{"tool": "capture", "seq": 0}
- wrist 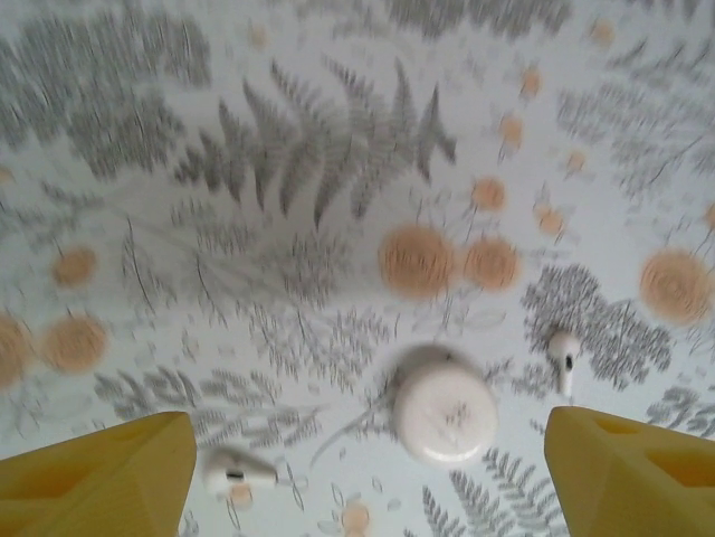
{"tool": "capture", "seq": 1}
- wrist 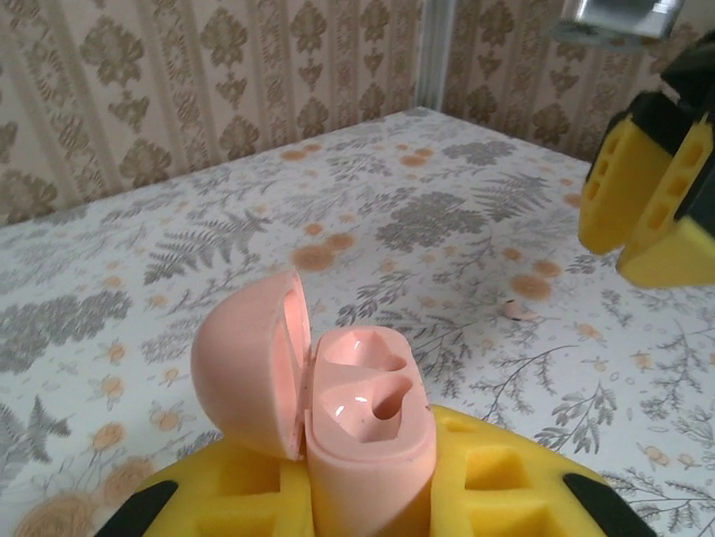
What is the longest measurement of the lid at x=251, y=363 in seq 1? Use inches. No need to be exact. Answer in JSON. {"estimate_in": 1}
